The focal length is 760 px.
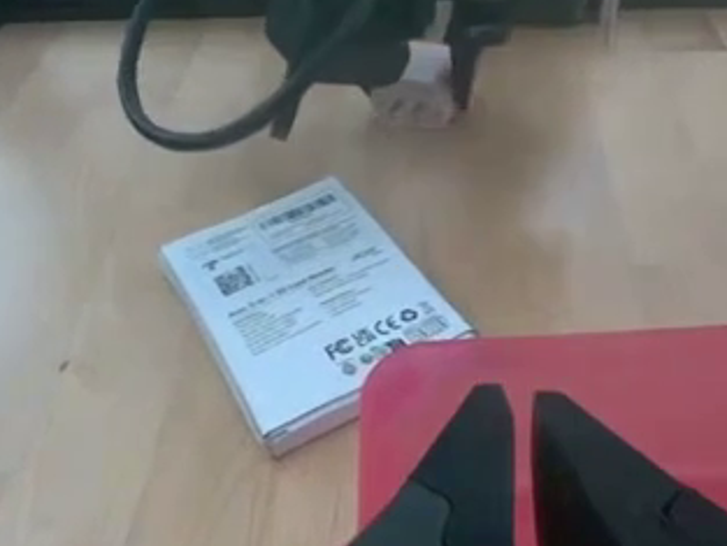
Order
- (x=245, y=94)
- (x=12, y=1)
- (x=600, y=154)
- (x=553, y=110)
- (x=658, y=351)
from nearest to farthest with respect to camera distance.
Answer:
(x=658, y=351) → (x=600, y=154) → (x=553, y=110) → (x=245, y=94) → (x=12, y=1)

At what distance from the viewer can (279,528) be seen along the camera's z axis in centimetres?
24.9

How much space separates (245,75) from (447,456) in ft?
1.367

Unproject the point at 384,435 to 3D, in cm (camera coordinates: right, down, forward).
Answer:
(0.6, 4.5, 20.9)

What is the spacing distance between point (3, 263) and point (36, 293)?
0.095ft

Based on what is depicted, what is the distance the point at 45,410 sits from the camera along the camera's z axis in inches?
11.68

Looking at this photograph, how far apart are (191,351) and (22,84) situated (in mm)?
255

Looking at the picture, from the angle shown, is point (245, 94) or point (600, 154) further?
point (245, 94)

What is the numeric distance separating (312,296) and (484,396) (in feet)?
0.688

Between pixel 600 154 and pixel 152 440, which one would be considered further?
pixel 600 154

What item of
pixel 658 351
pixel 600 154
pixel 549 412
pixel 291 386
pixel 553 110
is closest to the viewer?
pixel 549 412

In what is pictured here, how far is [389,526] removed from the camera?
0.065 meters

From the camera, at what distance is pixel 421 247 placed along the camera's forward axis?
0.342m

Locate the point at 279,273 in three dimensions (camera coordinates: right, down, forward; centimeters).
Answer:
(-3.3, 0.0, 31.6)

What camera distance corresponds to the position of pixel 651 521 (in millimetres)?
64

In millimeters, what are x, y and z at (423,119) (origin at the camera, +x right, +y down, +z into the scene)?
(34, -82, 407)

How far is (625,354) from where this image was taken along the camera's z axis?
0.206m

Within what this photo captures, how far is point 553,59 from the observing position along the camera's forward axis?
0.452 meters

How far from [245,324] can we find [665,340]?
160 millimetres

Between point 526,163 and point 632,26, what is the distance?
166 mm

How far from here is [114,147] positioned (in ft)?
1.381

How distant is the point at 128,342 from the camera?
317 millimetres

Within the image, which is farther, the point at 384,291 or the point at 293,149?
the point at 293,149
